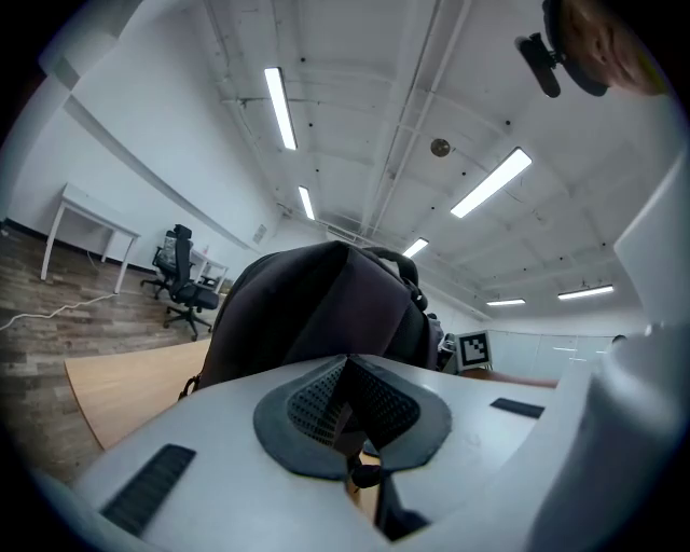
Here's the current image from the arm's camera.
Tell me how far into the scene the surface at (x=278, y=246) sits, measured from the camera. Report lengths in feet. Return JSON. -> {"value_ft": 16.6}
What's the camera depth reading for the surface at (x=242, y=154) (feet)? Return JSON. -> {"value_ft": 8.5}
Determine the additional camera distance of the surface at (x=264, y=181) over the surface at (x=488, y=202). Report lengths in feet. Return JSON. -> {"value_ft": 4.9}
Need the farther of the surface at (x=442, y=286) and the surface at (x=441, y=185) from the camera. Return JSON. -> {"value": "surface at (x=442, y=286)"}
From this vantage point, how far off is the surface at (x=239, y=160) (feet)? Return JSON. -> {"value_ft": 8.6}
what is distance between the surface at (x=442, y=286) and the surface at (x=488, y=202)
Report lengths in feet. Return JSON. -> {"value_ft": 9.4}
